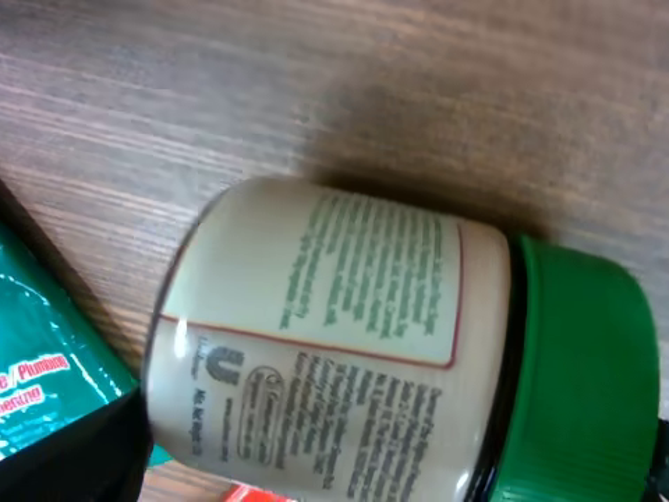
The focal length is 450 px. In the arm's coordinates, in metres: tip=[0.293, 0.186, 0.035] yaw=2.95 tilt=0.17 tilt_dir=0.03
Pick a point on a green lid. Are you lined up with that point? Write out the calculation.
Green lid: at (579, 446)
Where the gripper would land: (371, 415)
Error right in the picture ~ 0.035 m
Error up in the picture ~ 0.013 m (as if seen from straight overhead; perspective puts the point's pixel below the landing spot)
Picture right, in the arm's axes = (cos(yaw), sin(yaw)) = (cos(2.95), sin(2.95)) = (-0.982, 0.190)
Picture up, in the arm's axes = (-sin(yaw), cos(yaw)) = (-0.190, -0.982)
Move = error right * picture right + error up * picture up = 0.035 * (-0.982, 0.190) + 0.013 * (-0.190, -0.982) = (-0.037, -0.006) m
New position = tip + move = (0.293, 0.186) + (-0.037, -0.006) = (0.256, 0.180) m
Length of the move = sqrt((-0.037)**2 + (-0.006)**2) = 0.037 m
Lined up (within 0.02 m)? 0.037 >= 0.02, so no
